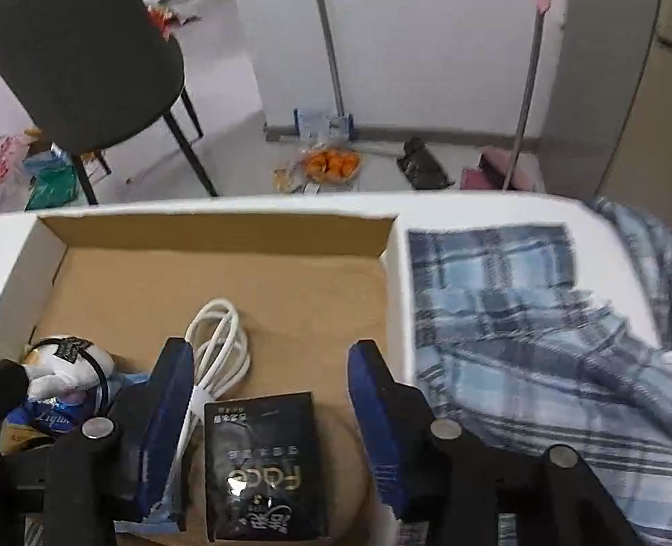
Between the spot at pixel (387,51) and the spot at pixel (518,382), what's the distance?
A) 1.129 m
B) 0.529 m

A

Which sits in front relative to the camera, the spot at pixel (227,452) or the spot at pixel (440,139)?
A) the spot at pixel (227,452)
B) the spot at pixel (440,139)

A

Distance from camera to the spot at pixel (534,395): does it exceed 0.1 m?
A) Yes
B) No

A

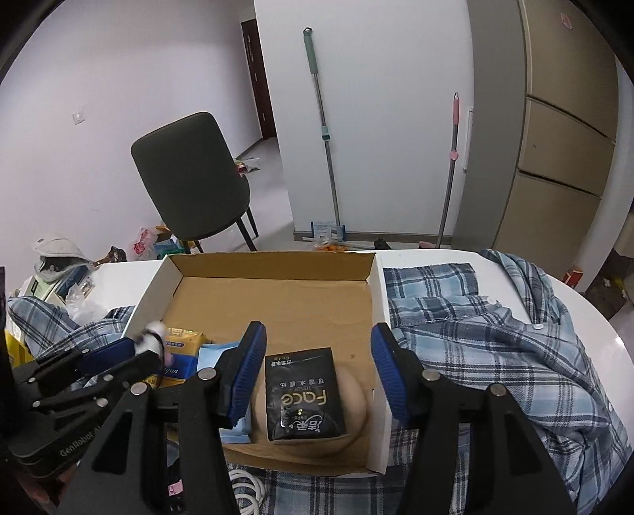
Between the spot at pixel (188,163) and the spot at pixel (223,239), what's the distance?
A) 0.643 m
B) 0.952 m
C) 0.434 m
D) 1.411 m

B

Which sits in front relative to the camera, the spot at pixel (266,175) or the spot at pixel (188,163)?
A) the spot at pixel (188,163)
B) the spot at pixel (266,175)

A

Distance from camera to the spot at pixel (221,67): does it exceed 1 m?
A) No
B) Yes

B

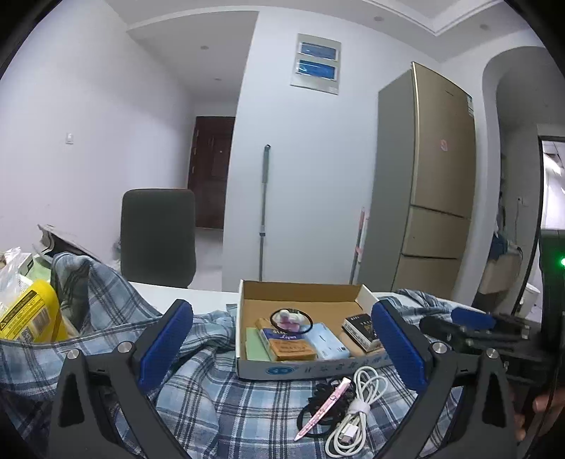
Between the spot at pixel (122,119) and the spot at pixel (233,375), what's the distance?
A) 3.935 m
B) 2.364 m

B

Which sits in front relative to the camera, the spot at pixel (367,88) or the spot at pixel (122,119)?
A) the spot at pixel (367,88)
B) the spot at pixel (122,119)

A

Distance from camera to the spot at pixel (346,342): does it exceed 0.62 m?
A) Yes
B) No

B

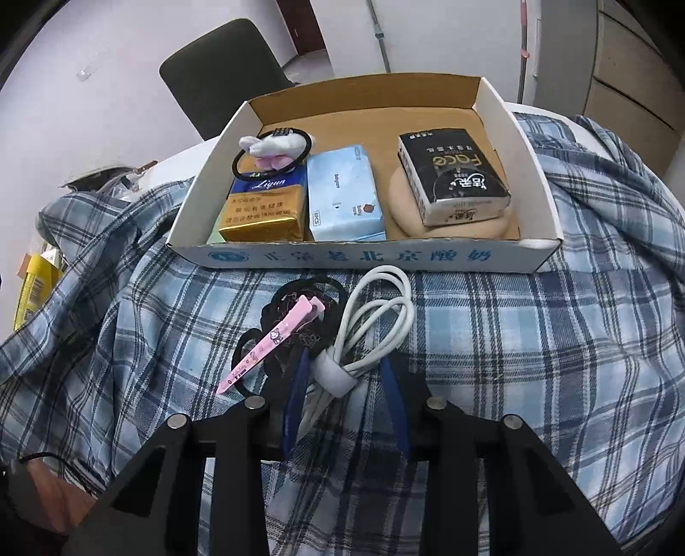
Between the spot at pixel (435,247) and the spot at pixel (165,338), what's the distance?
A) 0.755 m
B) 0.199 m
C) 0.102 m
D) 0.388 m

B

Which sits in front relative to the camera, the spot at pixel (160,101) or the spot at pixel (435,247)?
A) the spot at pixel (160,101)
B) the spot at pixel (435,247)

B

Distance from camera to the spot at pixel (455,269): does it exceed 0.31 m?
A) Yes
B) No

B

